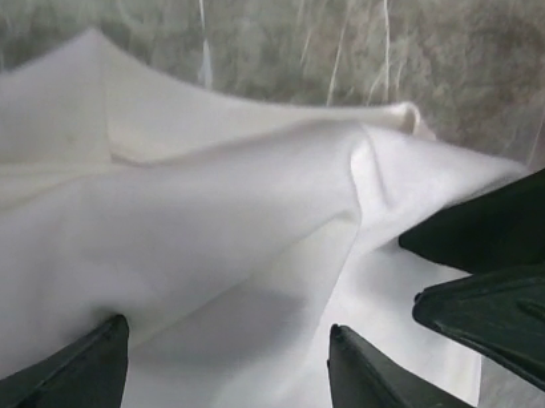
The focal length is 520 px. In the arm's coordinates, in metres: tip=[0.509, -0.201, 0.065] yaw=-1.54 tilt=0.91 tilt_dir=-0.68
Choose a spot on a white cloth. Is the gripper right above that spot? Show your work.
White cloth: pixel (12, 215)
Going straight down, the gripper lands at: (191, 317)
Gap right in the image ≈ -0.048 m
Gap up in the image ≈ 0.034 m
Image right, in the arm's axes = (cos(yaw), sin(yaw)) = (cos(-1.54), sin(-1.54)) = (0.031, -1.000)
Image up, in the arm's axes = (-sin(yaw), cos(yaw)) = (1.000, 0.031)
Move = gap right × image right + gap up × image up = -0.048 × (0.031, -1.000) + 0.034 × (1.000, 0.031) = (0.033, 0.049) m
Goal = tip + move = (0.509, -0.201) + (0.033, 0.049) = (0.542, -0.152) m
Length of the move = √(0.033² + 0.049²) = 0.059 m
Lined up (within 0.02 m)? 0.059 ≥ 0.02, so no
